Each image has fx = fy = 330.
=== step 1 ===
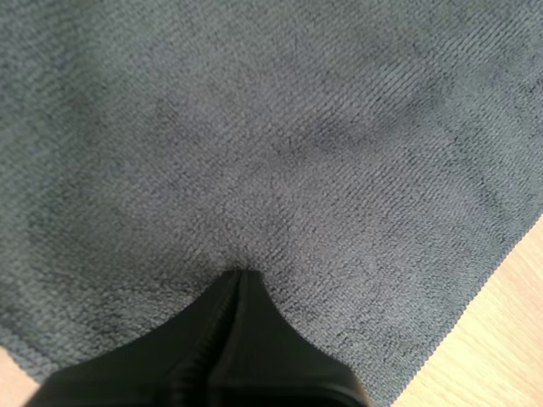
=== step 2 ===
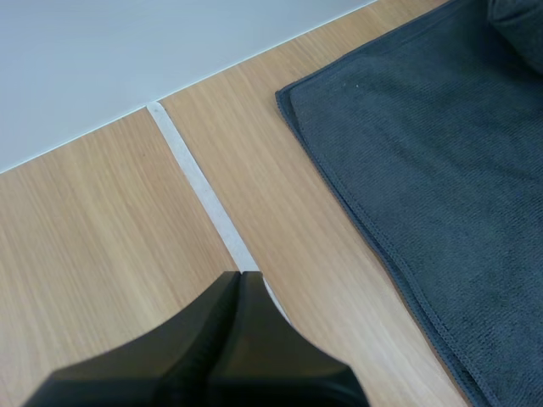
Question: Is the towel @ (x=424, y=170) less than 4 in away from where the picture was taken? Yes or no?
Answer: No.

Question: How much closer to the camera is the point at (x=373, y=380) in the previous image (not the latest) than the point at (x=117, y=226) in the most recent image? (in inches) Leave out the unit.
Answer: 3.8

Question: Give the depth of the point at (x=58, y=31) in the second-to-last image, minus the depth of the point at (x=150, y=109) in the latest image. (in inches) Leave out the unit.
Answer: -6.2

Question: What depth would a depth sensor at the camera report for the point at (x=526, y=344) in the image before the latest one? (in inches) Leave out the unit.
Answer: 6.9

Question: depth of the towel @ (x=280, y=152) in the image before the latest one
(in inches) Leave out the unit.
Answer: 4.8

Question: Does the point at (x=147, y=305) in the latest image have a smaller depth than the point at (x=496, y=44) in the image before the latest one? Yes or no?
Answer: No.

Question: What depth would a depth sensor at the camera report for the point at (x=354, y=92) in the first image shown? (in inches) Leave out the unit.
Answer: 5.0

